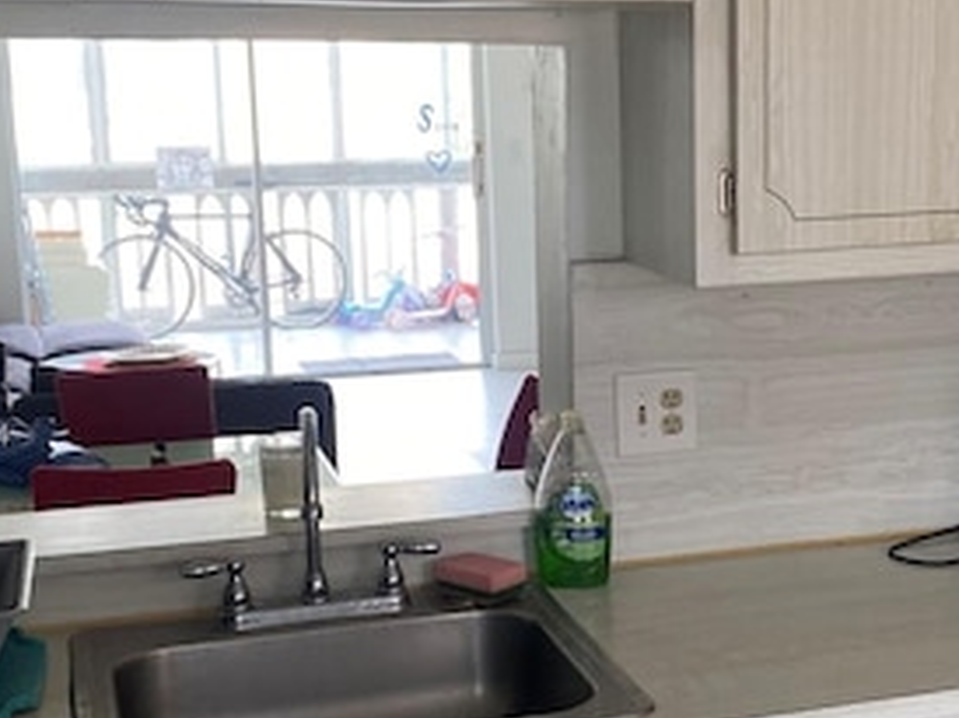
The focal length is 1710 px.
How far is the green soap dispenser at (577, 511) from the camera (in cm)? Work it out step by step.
Endpoints: (572, 410), (572, 590)
True size: about 24.6 cm
Apparent size = 590 - 410 = 180 px
Distance = focal length * true size / apparent size = 1710 * 24.6 / 180 = 233.7 cm
